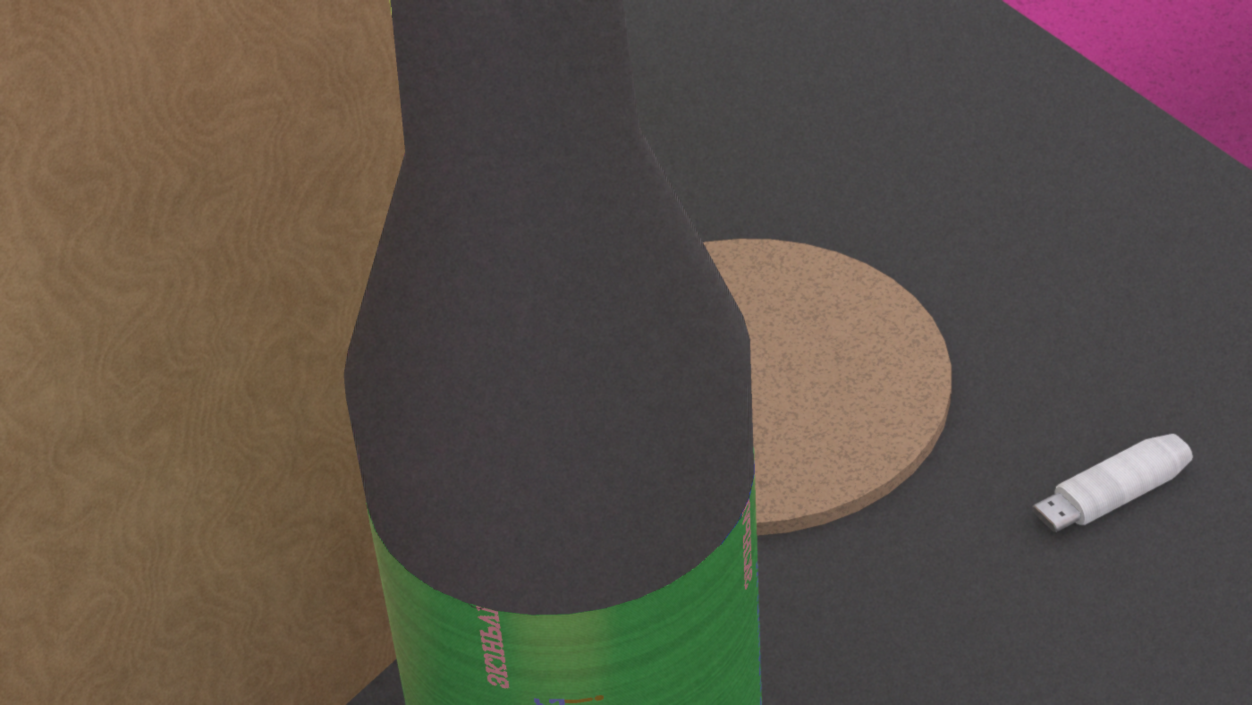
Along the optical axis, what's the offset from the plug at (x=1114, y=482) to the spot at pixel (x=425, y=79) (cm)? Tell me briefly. That's about -20.1 centimeters.
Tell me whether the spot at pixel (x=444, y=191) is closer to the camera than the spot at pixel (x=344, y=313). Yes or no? Yes
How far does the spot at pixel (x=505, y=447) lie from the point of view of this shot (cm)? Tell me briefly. I'd estimate 31.3 centimeters.
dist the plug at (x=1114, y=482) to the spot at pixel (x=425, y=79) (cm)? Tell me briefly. My estimate is 24.7 centimeters.
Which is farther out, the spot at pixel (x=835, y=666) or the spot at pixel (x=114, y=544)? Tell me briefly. The spot at pixel (x=835, y=666), I'd say.
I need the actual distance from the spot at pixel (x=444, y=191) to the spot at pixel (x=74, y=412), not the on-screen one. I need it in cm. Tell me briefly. 10.0 centimeters
